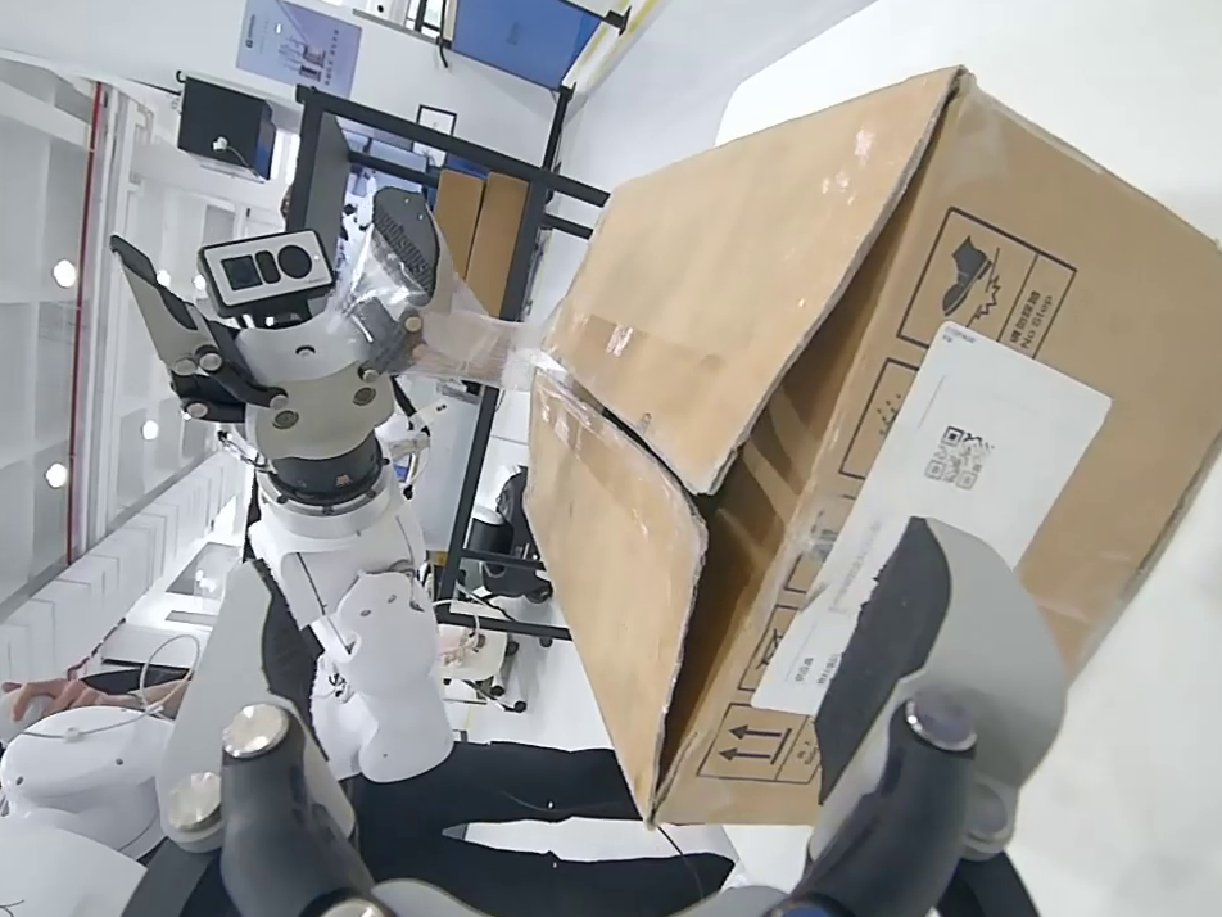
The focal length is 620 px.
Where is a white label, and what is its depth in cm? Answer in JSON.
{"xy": [990, 434], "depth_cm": 18.5}
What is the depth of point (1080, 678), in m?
0.251
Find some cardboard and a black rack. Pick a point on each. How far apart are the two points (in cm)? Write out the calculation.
Cardboard: at (745, 330), depth ≈ 18.7 cm
Black rack: at (322, 171), depth ≈ 87.4 cm
Gap in the image plane ≈ 62.1 cm
Depth gap = 87.4 - 18.7 = 68.7 cm
Straight-line distance = √(gap in the image plane² + depth gap²) = √(62.1² + 68.7²) = 92.6 cm
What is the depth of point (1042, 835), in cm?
25.5
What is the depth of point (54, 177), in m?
3.928
